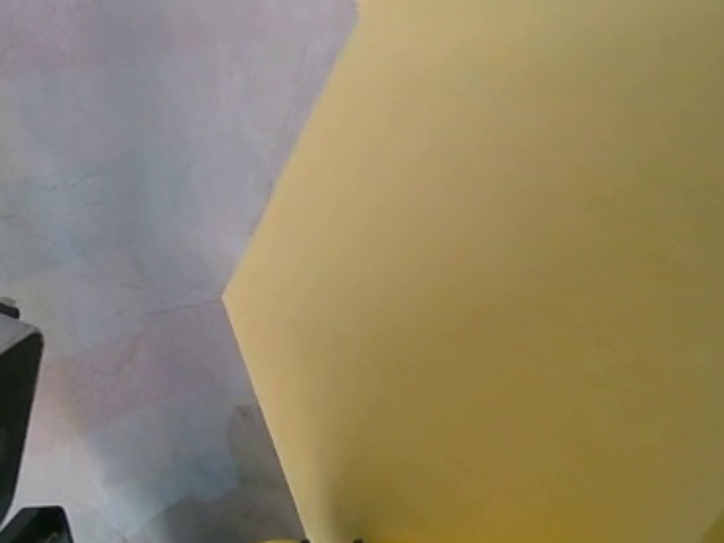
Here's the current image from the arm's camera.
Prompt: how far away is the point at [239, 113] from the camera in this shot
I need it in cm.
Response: 12.1 centimeters

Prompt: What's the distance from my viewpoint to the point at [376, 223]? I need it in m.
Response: 0.092 meters

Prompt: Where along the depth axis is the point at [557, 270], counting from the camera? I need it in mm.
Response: 76 millimeters

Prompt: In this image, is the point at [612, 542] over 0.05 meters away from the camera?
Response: yes

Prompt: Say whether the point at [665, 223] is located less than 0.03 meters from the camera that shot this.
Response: no

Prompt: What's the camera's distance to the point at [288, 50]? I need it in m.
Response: 0.108 meters

